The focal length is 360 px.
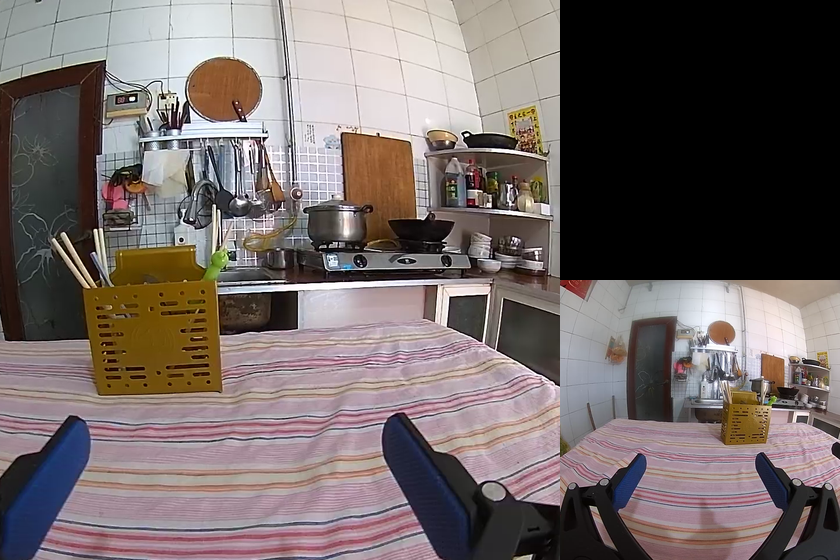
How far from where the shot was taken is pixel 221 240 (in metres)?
1.611

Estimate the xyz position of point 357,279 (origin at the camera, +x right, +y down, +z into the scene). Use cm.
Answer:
(28.2, -0.7, 126.7)

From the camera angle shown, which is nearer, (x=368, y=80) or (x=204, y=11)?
(x=204, y=11)

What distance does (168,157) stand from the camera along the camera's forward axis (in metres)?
1.468

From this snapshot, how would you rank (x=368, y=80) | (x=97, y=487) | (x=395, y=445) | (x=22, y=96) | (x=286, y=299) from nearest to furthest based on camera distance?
(x=395, y=445), (x=97, y=487), (x=286, y=299), (x=22, y=96), (x=368, y=80)

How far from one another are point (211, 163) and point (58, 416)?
4.731 feet

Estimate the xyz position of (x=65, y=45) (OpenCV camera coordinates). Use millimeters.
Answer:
(-1090, -1327, 1372)

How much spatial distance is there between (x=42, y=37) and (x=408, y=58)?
7.007 ft

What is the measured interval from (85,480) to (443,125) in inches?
92.59

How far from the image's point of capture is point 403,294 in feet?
4.448

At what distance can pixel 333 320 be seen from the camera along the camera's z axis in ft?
4.188

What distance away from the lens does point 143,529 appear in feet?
0.572

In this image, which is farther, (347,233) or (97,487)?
(347,233)

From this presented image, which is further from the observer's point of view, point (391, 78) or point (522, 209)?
point (391, 78)

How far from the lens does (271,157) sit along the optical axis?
5.570ft

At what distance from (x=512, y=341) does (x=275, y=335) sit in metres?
1.283

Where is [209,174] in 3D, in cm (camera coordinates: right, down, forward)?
(-31.4, -49.0, 157.5)

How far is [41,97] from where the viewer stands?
1.402 metres

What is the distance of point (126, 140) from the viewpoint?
5.011 feet

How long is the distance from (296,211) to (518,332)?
117.6 centimetres

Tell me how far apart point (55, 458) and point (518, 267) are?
2.113 m

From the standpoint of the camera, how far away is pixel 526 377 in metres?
0.354

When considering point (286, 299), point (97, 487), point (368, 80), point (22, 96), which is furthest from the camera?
point (368, 80)
